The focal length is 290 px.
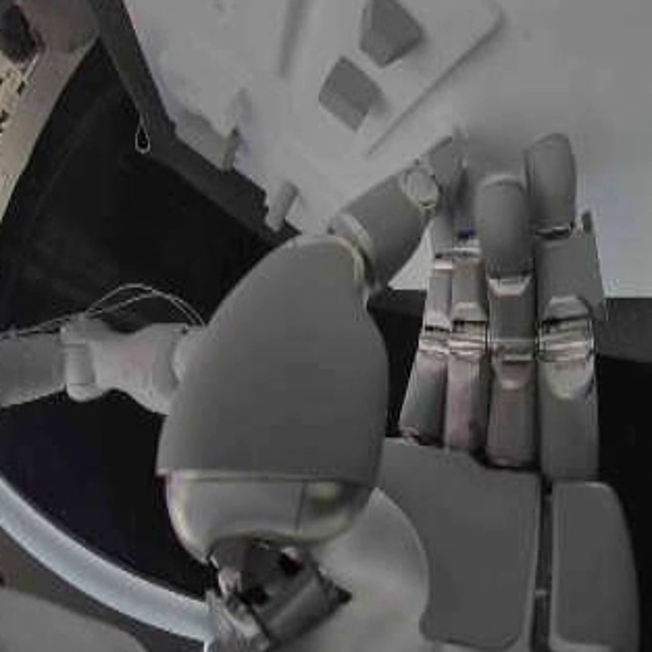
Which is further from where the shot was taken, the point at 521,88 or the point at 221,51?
the point at 221,51

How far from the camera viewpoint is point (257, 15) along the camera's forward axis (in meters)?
0.105

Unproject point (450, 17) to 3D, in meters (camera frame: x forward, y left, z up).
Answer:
(0.063, -0.036, 0.080)

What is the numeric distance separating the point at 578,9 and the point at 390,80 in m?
0.079

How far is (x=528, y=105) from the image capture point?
76 mm

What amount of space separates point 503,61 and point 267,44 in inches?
4.61

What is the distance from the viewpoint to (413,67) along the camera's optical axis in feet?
0.290

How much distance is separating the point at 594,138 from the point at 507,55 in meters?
0.046

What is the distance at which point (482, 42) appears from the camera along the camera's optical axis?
68 mm

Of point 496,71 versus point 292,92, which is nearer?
point 496,71

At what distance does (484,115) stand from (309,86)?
9.4 cm

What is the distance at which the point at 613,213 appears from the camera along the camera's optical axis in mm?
83

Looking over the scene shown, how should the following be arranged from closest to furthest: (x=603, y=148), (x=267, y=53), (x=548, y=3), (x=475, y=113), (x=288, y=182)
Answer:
(x=548, y=3), (x=603, y=148), (x=475, y=113), (x=267, y=53), (x=288, y=182)

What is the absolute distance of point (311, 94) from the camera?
0.456 feet

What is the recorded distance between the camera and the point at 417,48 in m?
0.080

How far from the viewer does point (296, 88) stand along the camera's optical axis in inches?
5.96

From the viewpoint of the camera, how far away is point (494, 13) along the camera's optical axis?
53 millimetres

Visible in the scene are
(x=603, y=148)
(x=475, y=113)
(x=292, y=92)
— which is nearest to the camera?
(x=603, y=148)

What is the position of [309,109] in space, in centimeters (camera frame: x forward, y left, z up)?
(15.8, 1.5, 10.7)

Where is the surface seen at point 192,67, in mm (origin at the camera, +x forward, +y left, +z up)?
(166, 108, 145)

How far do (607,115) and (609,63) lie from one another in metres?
0.019

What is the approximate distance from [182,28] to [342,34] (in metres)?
0.128
